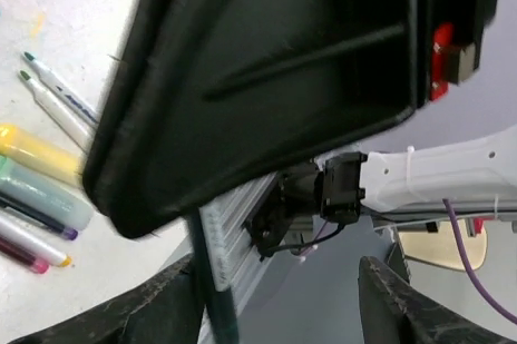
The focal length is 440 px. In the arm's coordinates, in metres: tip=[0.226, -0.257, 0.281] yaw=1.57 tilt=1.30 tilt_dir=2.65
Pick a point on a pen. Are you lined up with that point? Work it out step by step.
Pen: at (220, 317)
Where the gripper would land if lowered vertically: left of the image
Error right in the image ≈ -0.023 m (measured in the arm's xy plane; from this camera angle, the point appears right of the landing spot)
Error up in the image ≈ -0.016 m
Image right, in the arm's axes = (cos(yaw), sin(yaw)) = (cos(1.57), sin(1.57)) = (0.001, 1.000)
Image up, in the arm's axes = (-sin(yaw), cos(yaw)) = (-1.000, 0.001)
Move = error right · image right + error up · image up = -0.023 · (0.001, 1.000) + (-0.016) · (-1.000, 0.001) = (0.016, -0.023) m
Goal = tip + move = (0.226, -0.257) + (0.016, -0.023) = (0.242, -0.280) m
Length of the move = √(0.016² + (-0.023)²) = 0.028 m
Lined up (within 0.02 m)? 0.028 ≥ 0.02, so no
